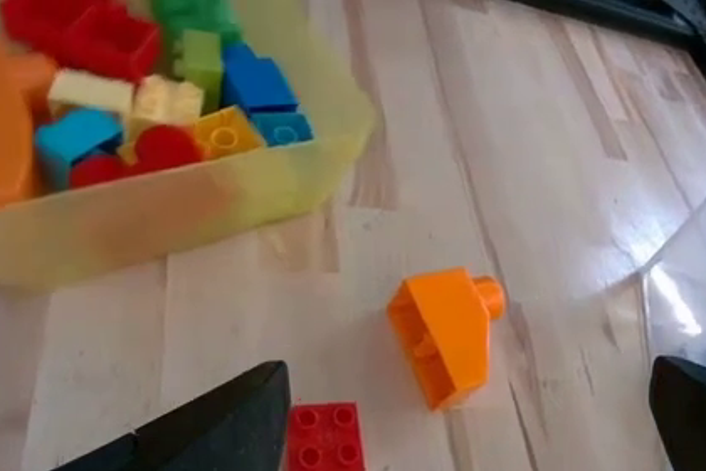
Prompt: Which side edge, left or right, could the small light-blue brick seen at (86, 132) reach only after the longer sideways trip?
Response: Right.

Prompt: Would cropping away the left half of the photo leave the small light-blue brick seen at (86, 132) in it?
Response: No.

Prompt: Cutting the print down the middle and keeping only the left piece, would you still have most of the yellow tray seen at (49, 241)?
Response: Yes.

